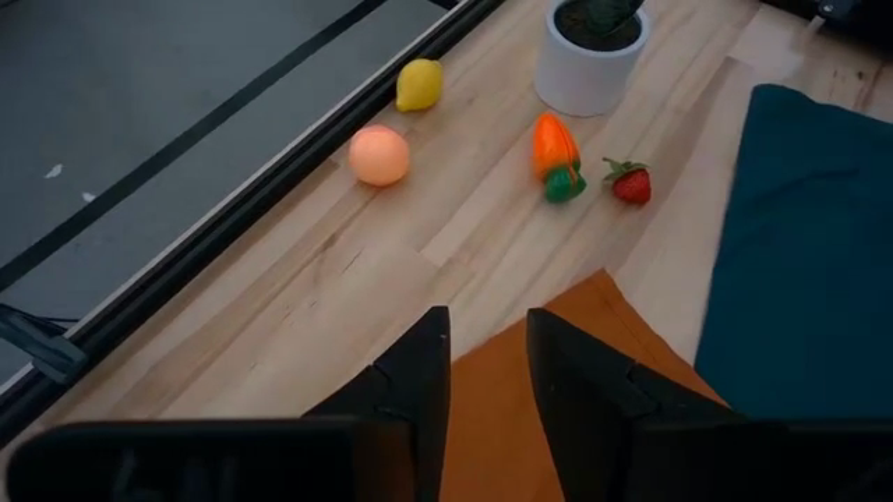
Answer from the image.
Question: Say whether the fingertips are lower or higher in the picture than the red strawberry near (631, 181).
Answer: Lower.

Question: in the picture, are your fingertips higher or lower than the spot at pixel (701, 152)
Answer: Lower.

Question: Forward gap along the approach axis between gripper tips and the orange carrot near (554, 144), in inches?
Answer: Around 12.2 inches.

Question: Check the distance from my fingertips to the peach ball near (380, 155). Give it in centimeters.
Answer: Around 30.1 centimeters.

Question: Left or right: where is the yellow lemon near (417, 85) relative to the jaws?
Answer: Left.

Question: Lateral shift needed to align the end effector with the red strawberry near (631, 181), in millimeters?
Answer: Right by 147 millimeters.

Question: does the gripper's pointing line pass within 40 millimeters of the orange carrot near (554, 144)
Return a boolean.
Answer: False

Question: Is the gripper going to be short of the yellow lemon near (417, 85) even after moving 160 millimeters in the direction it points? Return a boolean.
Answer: True

